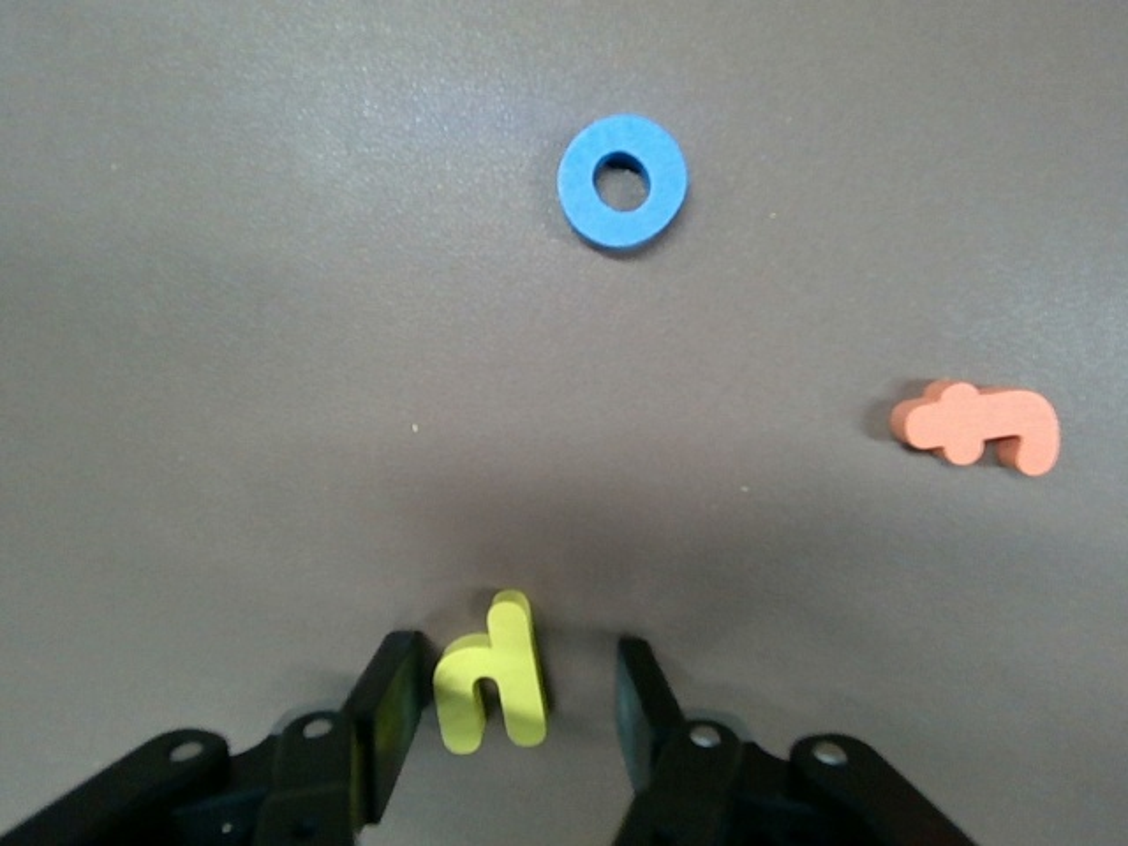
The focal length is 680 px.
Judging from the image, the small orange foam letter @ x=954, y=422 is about 3.3 cm long.
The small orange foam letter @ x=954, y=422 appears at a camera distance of 13.6 cm.
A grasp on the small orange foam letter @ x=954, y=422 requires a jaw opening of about 1.5 cm.
